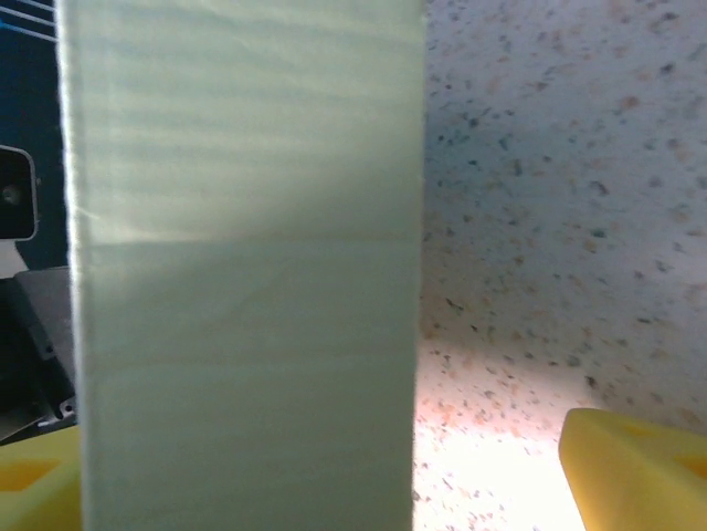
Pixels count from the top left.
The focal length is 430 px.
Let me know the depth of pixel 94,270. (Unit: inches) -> Roughly 1.9 inches.
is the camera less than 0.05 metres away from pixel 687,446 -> No.
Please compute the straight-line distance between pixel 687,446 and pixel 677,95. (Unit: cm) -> That's roughly 7.0 centimetres.
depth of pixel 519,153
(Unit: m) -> Around 0.116 metres.
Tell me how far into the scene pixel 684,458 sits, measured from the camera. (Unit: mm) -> Somewhere near 69 millimetres.
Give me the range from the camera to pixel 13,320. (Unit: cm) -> It's roughly 17.2 centimetres from the lens.
